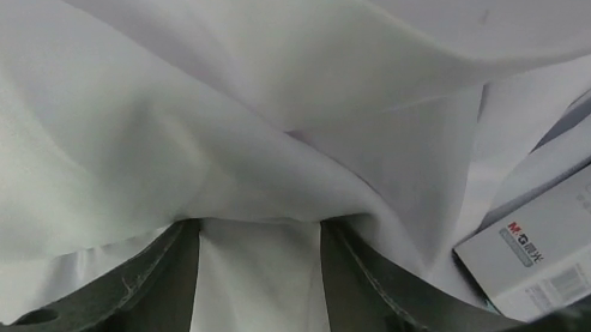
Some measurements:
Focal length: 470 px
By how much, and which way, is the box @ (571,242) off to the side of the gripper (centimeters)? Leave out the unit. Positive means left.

-10.5

